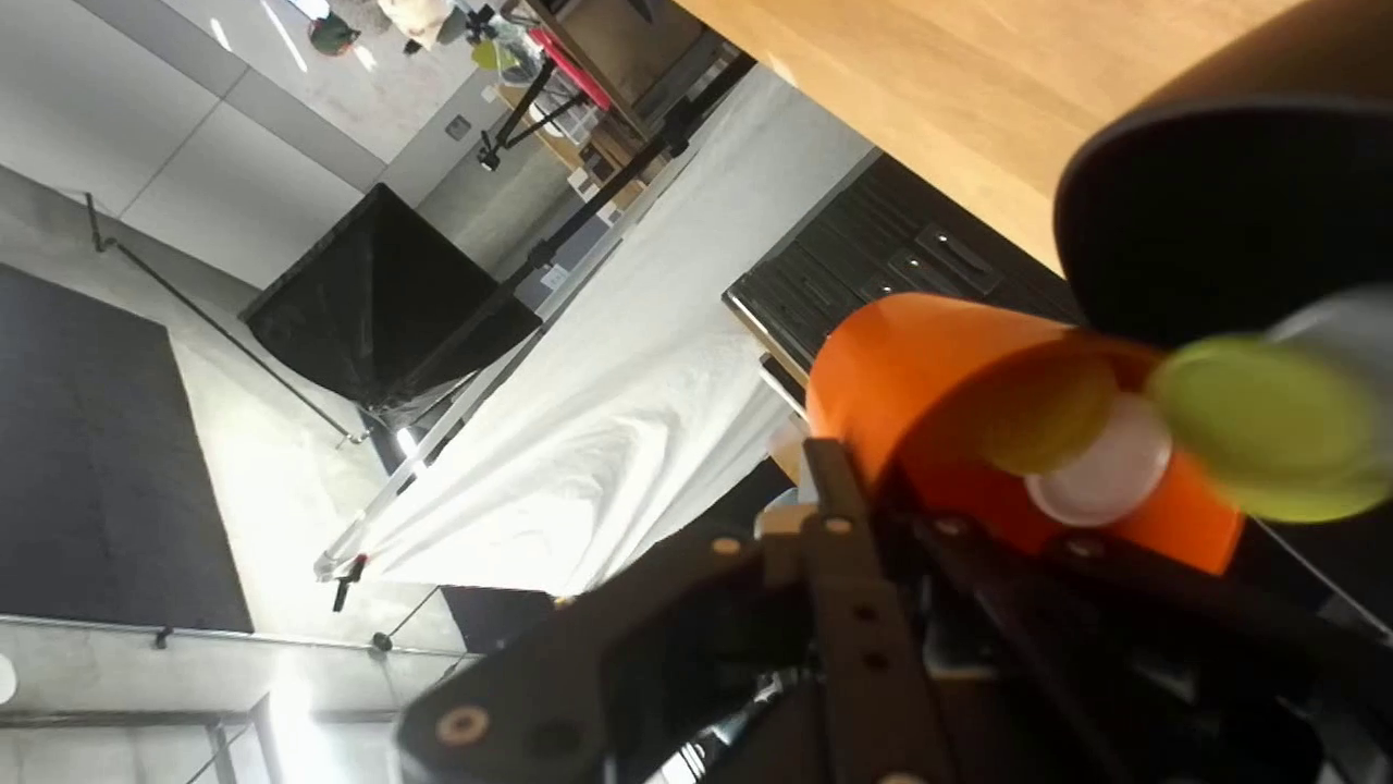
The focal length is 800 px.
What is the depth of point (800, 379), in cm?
179.9
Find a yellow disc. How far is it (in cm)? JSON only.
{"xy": [1049, 420], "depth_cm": 15.9}
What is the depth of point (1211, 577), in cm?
11.3
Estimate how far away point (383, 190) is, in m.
1.484
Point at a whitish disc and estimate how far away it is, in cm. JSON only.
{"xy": [1105, 468], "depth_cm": 16.0}
